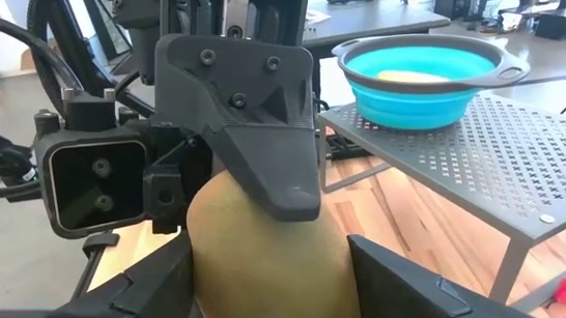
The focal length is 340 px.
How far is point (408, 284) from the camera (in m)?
0.071
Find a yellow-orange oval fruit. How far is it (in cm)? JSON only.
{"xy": [275, 286], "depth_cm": 8.5}
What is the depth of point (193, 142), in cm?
15.4
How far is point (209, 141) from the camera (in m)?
0.112
